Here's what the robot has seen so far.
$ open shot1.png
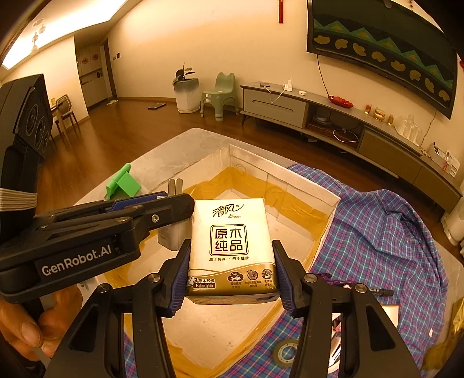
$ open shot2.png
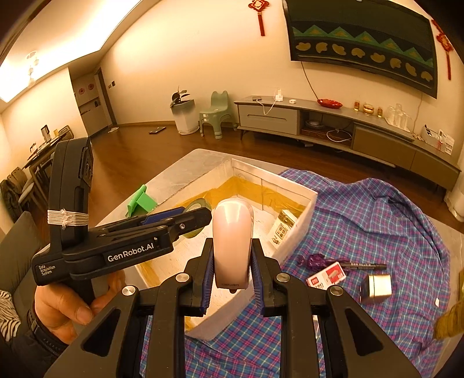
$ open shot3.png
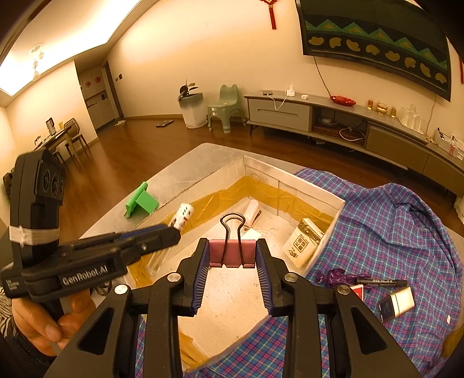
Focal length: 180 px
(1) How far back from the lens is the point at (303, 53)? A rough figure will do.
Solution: 107 cm
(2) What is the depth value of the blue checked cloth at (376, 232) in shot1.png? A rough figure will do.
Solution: 31 cm
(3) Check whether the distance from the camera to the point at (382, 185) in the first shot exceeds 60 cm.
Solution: yes
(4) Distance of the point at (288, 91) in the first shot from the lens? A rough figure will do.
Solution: 130 cm
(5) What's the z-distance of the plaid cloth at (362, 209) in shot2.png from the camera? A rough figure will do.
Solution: 39 cm
